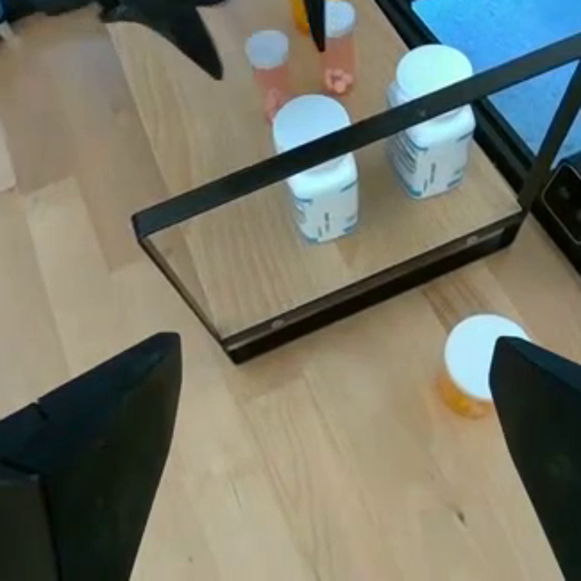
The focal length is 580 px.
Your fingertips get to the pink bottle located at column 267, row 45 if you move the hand 2.2 cm left, 6.1 cm up and 28.0 cm forward.
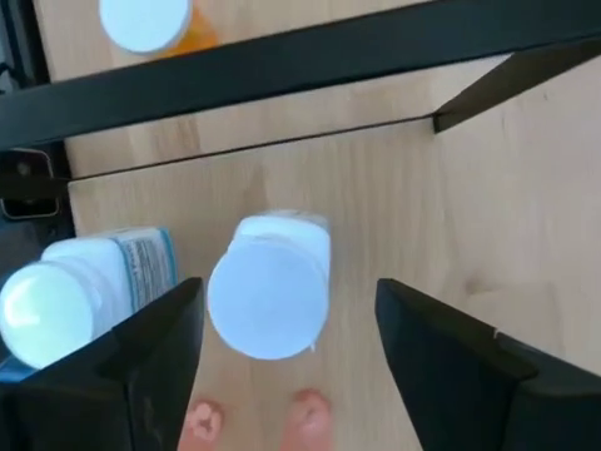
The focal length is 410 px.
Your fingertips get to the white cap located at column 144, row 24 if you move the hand 6.6 cm left, 7.7 cm up and 11.8 cm forward.
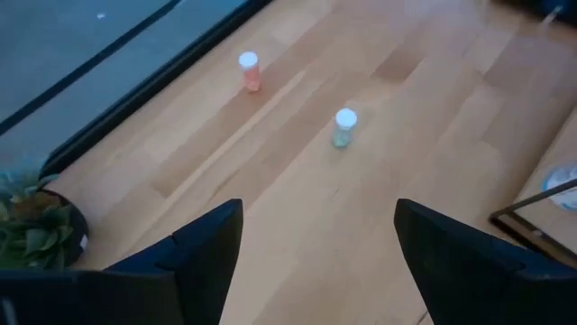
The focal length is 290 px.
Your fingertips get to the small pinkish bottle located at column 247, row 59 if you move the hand 7.2 cm left, 5.6 cm up and 33.7 cm forward.
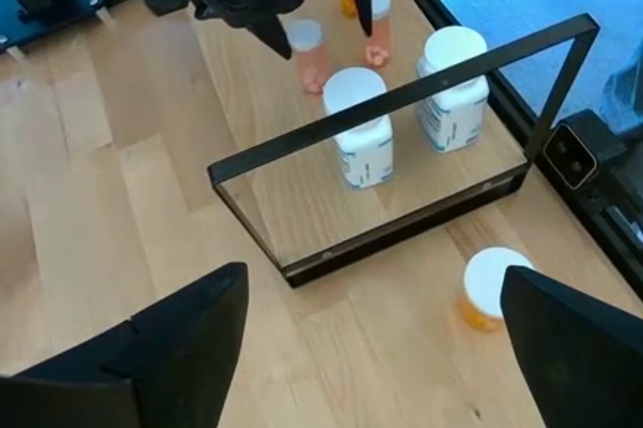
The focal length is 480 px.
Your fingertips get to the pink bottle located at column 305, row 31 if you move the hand 3.2 cm left, 5.8 cm up and 27.9 cm forward.
